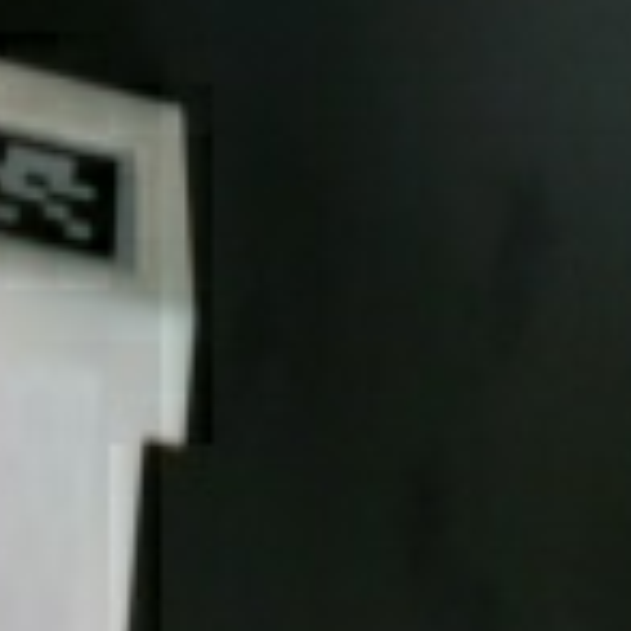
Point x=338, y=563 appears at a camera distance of 152 mm.
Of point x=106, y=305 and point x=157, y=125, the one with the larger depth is point x=157, y=125.
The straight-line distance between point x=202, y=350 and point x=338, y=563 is 28 mm.
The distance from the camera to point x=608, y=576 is 160 mm.
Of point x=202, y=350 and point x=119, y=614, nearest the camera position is point x=119, y=614.
